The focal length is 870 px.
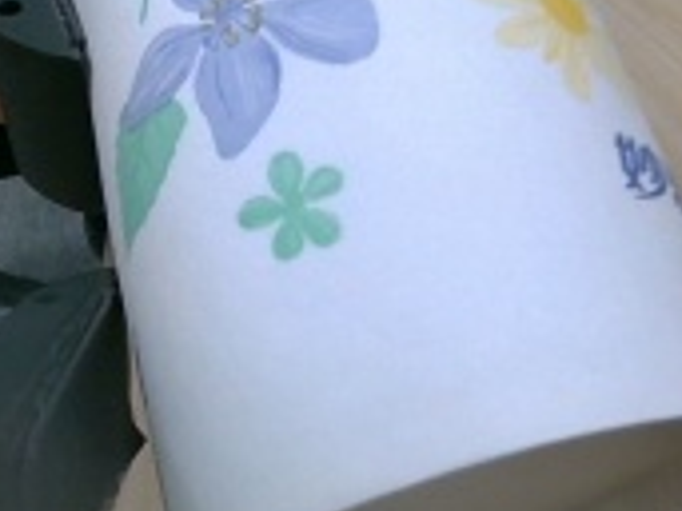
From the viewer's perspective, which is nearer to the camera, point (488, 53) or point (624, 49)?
point (488, 53)

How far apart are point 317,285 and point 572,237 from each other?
20 millimetres

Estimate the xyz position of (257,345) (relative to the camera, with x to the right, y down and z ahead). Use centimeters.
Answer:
(-0.7, 0.7, 6.8)

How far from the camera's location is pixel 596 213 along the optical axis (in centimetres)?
6.9

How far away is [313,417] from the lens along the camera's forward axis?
0.210ft

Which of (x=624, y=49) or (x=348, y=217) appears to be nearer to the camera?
(x=348, y=217)

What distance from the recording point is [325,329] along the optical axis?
65mm

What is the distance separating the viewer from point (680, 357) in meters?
0.067

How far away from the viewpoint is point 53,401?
0.070m

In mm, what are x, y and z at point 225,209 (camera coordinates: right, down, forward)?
(-10, -4, 73)

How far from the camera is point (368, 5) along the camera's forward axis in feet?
0.243

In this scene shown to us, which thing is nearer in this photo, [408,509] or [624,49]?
[408,509]

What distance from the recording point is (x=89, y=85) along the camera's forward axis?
0.092 meters

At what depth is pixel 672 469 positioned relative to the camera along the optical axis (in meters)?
0.073

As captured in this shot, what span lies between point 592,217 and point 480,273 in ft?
0.037

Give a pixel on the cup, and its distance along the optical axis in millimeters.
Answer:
[412, 197], 67 millimeters

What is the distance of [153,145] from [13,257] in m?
1.697
